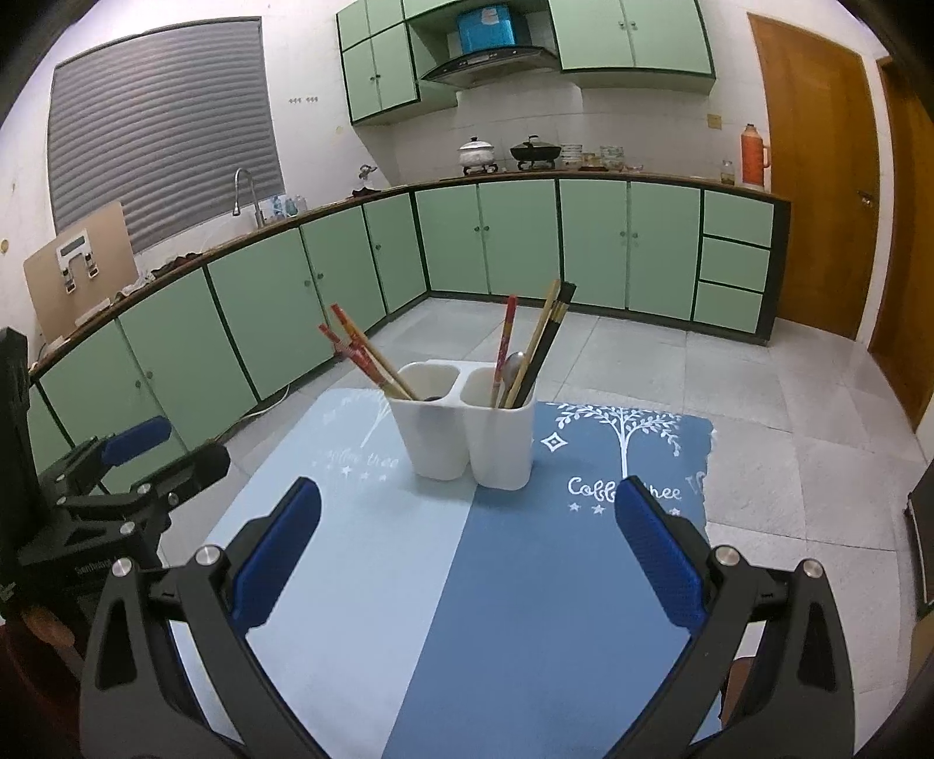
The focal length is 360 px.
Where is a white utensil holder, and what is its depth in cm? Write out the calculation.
Pixel: (452, 431)
Edges: (396, 420), (532, 428)
Size in the image = sqrt((532 - 396)^2 + (428 - 420)^2) = 136 px
Physical size ≈ 14.0 cm
Distance from the camera = focal length * physical size / size in the image = 360 * 14.0 / 136 = 37.1 cm
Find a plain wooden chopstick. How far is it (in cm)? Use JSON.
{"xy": [546, 309], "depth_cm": 33.9}
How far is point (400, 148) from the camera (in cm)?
241.8
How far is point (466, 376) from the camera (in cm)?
37.1
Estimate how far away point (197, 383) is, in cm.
118.5
